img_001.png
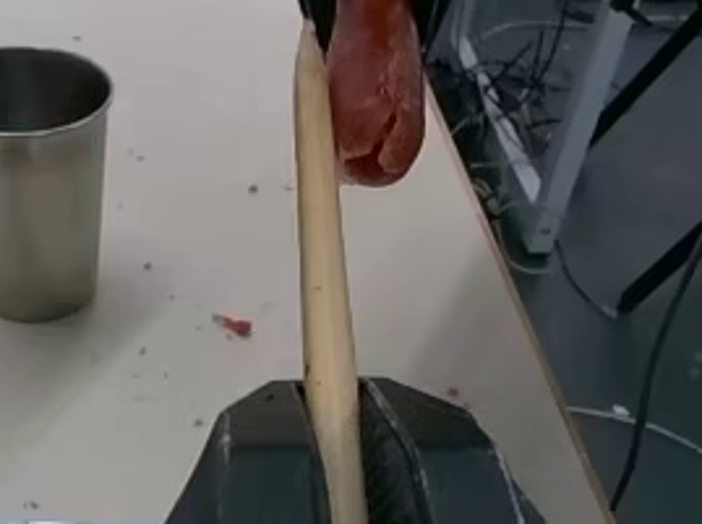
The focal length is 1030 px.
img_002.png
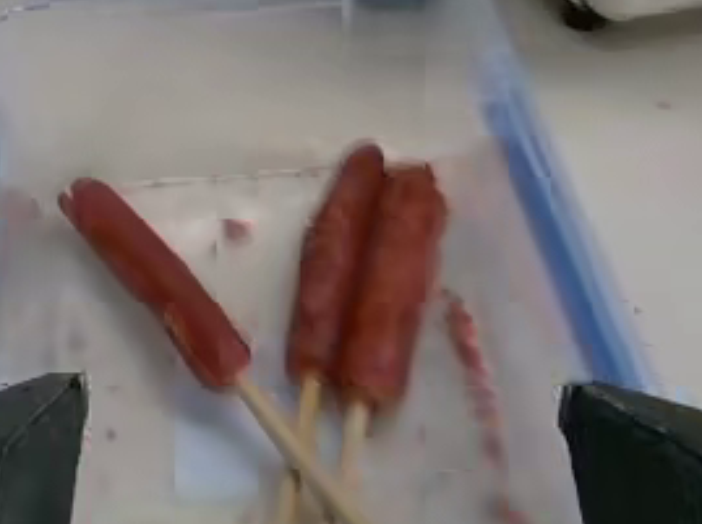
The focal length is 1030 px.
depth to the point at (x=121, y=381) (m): 0.264
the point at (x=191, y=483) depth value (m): 0.245
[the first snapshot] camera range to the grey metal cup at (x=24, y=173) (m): 0.329
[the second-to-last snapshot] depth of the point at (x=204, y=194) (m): 0.444
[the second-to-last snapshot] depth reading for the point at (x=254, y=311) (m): 0.387
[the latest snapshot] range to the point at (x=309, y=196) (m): 0.313
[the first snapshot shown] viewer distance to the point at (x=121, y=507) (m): 0.302
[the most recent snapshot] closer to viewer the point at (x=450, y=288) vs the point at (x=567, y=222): point at (x=567, y=222)
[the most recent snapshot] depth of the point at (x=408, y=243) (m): 0.277
